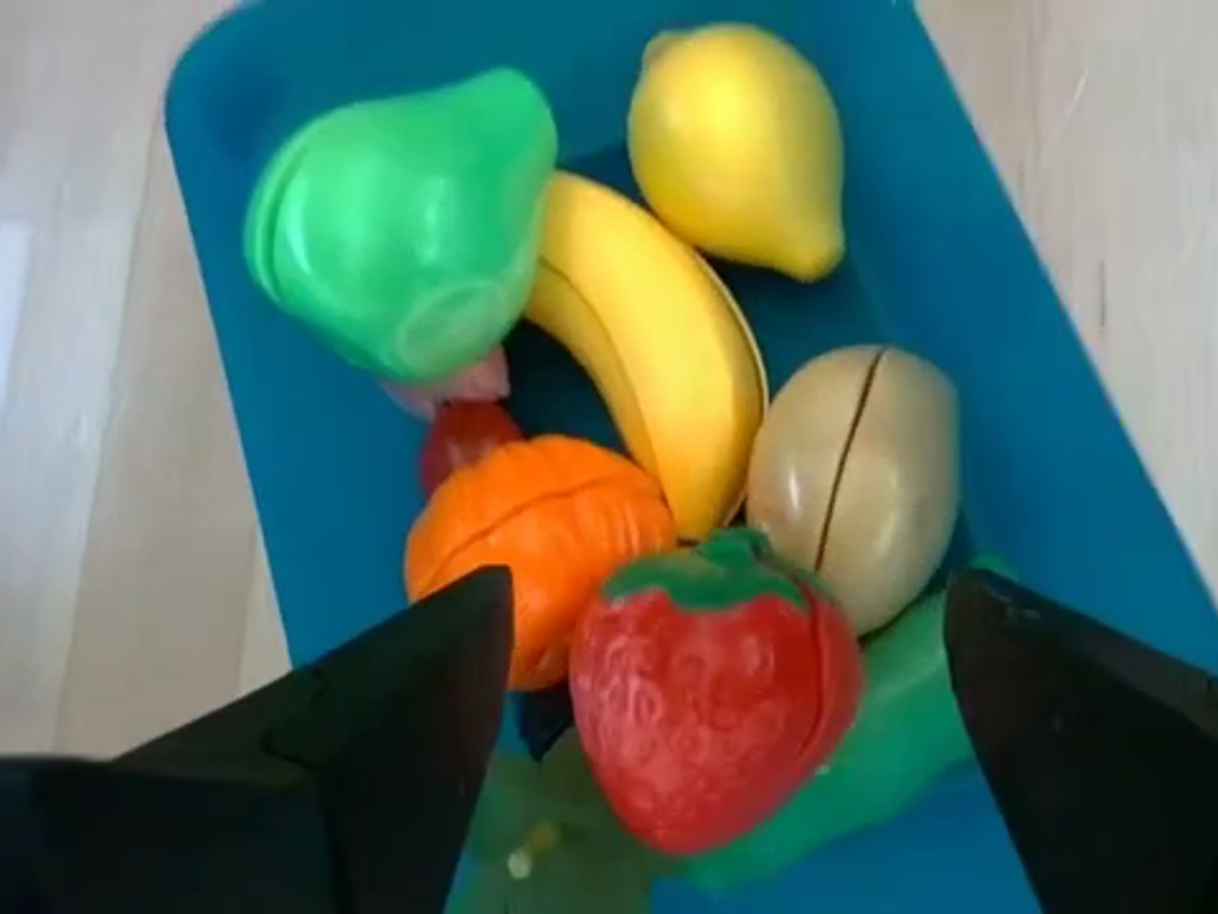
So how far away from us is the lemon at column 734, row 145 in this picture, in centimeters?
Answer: about 15.6 cm
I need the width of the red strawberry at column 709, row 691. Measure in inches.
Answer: about 1.6 in
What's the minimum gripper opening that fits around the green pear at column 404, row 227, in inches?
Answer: about 1.9 in
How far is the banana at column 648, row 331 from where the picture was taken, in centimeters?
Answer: about 15.8 cm
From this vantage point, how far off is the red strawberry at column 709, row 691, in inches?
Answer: about 4.3 in
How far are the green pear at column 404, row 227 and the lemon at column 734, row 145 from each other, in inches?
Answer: about 2.5 in
